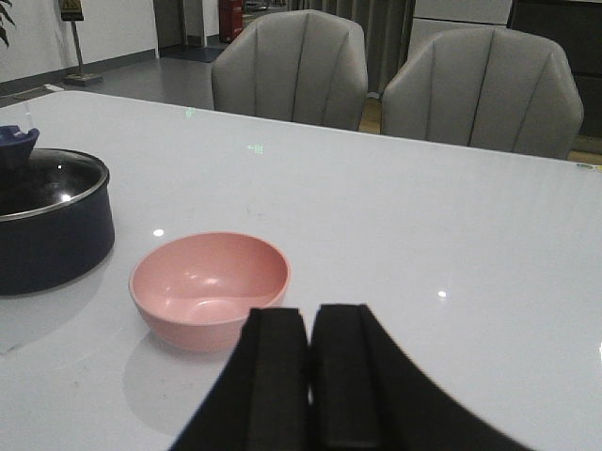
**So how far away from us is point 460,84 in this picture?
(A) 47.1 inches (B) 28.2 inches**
A

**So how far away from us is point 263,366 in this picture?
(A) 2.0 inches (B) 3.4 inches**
B

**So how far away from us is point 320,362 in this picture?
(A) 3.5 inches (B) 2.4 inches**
A

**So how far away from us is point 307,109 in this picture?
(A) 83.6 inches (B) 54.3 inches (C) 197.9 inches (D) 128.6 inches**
B

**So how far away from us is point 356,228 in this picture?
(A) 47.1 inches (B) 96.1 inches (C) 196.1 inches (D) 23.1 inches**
D

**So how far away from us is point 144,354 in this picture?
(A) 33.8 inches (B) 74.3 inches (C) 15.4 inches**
C

